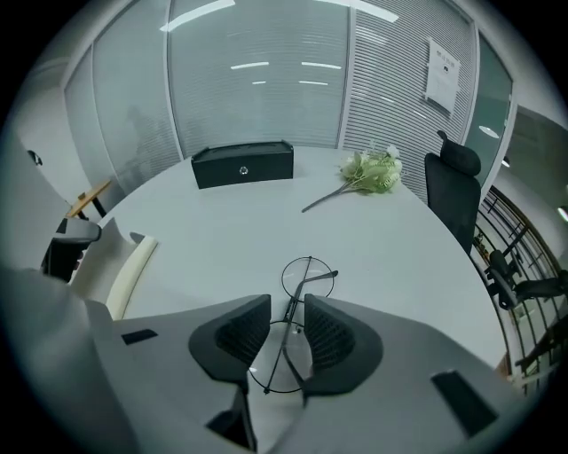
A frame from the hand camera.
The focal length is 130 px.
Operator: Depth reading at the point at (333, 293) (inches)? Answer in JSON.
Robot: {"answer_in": 5.0}
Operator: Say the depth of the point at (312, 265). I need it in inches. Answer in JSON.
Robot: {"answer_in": 6.1}
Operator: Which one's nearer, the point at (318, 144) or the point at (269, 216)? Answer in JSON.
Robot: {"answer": "point at (269, 216)"}
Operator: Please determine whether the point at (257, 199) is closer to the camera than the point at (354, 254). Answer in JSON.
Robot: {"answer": false}
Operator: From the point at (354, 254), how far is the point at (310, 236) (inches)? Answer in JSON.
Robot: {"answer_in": 2.6}
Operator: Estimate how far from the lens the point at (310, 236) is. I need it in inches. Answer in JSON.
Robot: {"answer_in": 7.5}
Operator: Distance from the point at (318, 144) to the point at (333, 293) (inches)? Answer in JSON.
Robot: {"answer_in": 34.8}
